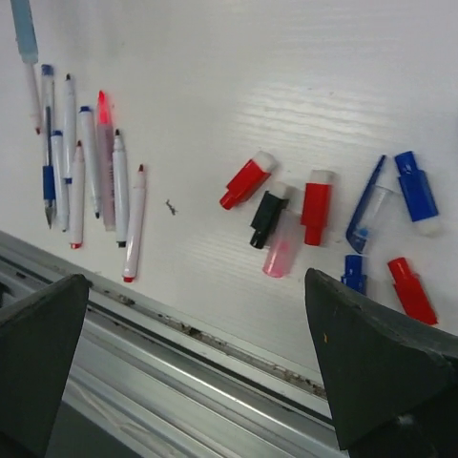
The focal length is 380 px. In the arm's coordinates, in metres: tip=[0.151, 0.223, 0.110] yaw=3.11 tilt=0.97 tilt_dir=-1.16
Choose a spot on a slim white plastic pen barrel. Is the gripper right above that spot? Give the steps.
Slim white plastic pen barrel: at (139, 191)
Going straight down, the gripper lands at: (274, 260)
Error right in the image ≈ -0.103 m
Error up in the image ≈ 0.045 m
Image right, in the arm's axes = (cos(yaw), sin(yaw)) = (cos(3.11), sin(3.11)) = (-1.000, 0.032)
Image up, in the arm's axes = (-sin(yaw), cos(yaw)) = (-0.032, -1.000)
Move = error right × image right + error up × image up = -0.103 × (-1.000, 0.032) + 0.045 × (-0.032, -1.000) = (0.102, -0.048) m
Goal = tip + move = (0.151, 0.223) + (0.102, -0.048) = (0.253, 0.175) m
Distance to move = √(0.102² + (-0.048)²) = 0.113 m
Lined up (within 0.02 m)? 0.113 ≥ 0.02, so no
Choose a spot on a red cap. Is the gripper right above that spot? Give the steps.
Red cap: at (410, 293)
Going straight down, the gripper lands at: (274, 260)
Error right in the image ≈ 0.070 m
Error up in the image ≈ -0.013 m
Image right, in the arm's axes = (cos(yaw), sin(yaw)) = (cos(3.11), sin(3.11)) = (-1.000, 0.032)
Image up, in the arm's axes = (-sin(yaw), cos(yaw)) = (-0.032, -1.000)
Move = error right × image right + error up × image up = 0.070 × (-1.000, 0.032) + (-0.013) × (-0.032, -1.000) = (-0.070, 0.015) m
Goal = tip + move = (0.151, 0.223) + (-0.070, 0.015) = (0.081, 0.238) m
Distance to move = √((-0.070)² + 0.015²) = 0.072 m
Lined up (within 0.02 m)? 0.072 ≥ 0.02, so no
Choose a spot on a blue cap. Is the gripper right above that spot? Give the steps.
Blue cap: at (46, 69)
Going straight down, the gripper lands at: (274, 260)
Error right in the image ≈ -0.198 m
Error up in the image ≈ 0.152 m
Image right, in the arm's axes = (cos(yaw), sin(yaw)) = (cos(3.11), sin(3.11)) = (-1.000, 0.032)
Image up, in the arm's axes = (-sin(yaw), cos(yaw)) = (-0.032, -1.000)
Move = error right × image right + error up × image up = -0.198 × (-1.000, 0.032) + 0.152 × (-0.032, -1.000) = (0.193, -0.158) m
Goal = tip + move = (0.151, 0.223) + (0.193, -0.158) = (0.344, 0.065) m
Distance to move = √(0.193² + (-0.158)²) = 0.249 m
Lined up (within 0.02 m)? 0.249 ≥ 0.02, so no
